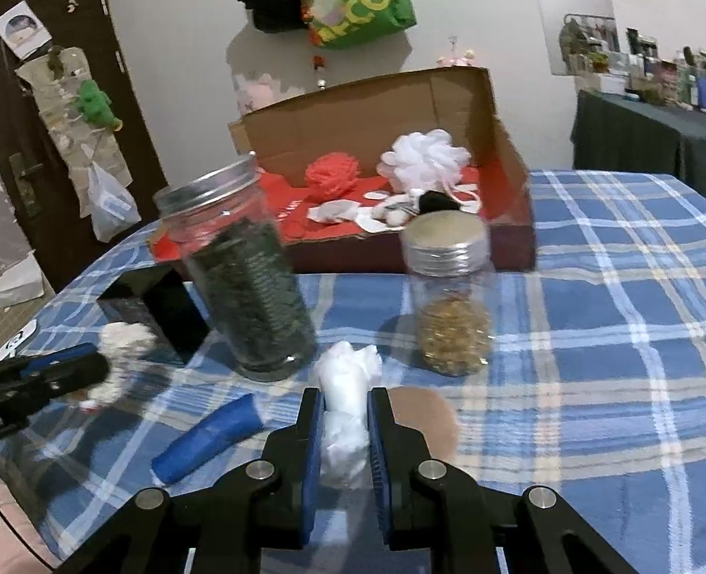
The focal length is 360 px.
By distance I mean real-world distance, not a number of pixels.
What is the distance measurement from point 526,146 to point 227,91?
1195 millimetres

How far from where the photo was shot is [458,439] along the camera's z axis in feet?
0.499

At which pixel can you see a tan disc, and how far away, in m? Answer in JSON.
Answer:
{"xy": [427, 408], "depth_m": 0.162}

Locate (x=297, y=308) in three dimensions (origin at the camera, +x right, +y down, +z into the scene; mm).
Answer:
(-32, 13, 208)

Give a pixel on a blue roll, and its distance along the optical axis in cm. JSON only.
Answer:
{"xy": [211, 443], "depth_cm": 16.7}

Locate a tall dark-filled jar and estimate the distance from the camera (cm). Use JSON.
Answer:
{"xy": [246, 280], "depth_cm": 18.0}

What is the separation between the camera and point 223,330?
201 mm

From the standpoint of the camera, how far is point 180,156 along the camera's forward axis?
60.19 inches

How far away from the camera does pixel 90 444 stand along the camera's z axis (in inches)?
7.47

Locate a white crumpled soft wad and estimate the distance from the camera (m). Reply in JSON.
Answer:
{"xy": [345, 403], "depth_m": 0.113}

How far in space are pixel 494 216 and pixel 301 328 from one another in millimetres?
209

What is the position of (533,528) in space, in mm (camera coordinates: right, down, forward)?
(37, 47, 54)

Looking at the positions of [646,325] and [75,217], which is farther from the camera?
[75,217]

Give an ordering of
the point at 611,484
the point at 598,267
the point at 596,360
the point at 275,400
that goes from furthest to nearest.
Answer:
the point at 598,267 → the point at 275,400 → the point at 596,360 → the point at 611,484

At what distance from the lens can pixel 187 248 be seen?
17.2 centimetres

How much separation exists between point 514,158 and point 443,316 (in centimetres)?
16.7

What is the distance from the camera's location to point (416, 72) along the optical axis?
15.70 inches

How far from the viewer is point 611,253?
23.7cm

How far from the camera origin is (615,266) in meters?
0.222
